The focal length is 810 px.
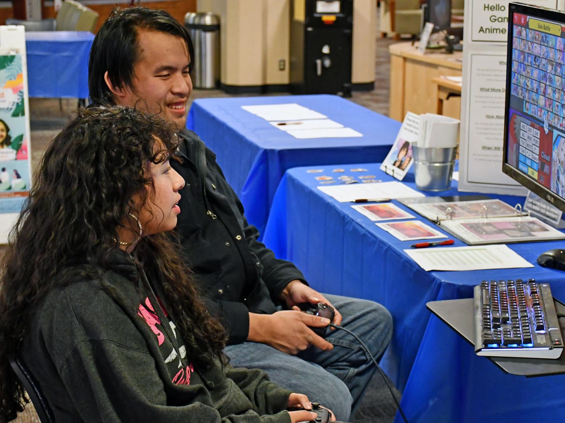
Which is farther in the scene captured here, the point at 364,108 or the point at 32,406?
the point at 364,108

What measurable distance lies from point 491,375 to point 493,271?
0.78 feet

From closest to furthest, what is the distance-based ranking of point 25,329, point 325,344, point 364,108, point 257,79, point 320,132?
1. point 25,329
2. point 325,344
3. point 320,132
4. point 364,108
5. point 257,79

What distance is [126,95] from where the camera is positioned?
1.96 m

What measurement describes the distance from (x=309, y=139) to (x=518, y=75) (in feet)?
4.81

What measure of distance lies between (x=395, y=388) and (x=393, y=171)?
754 mm

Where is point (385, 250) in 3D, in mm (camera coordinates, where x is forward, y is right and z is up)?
(2075, 265, -101)

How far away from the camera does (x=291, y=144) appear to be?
317 centimetres

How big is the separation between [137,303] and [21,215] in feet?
0.84

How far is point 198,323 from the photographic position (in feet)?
4.77

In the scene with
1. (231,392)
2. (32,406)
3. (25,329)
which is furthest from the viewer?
(32,406)

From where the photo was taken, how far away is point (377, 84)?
9646 millimetres

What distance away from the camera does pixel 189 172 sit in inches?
76.0

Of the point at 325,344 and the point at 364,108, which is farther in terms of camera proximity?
the point at 364,108

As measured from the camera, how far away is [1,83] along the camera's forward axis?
13.0ft

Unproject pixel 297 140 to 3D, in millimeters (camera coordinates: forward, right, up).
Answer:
(3252, 62, 286)

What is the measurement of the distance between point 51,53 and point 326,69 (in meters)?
3.04

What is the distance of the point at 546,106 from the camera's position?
1732 millimetres

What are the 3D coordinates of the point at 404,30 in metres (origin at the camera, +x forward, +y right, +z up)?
(13.73, 2.09, 3.09)

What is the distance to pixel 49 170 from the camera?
1.31 m

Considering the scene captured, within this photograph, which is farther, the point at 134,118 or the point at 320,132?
the point at 320,132

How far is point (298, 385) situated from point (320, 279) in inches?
33.3

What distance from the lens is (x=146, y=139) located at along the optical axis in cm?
132
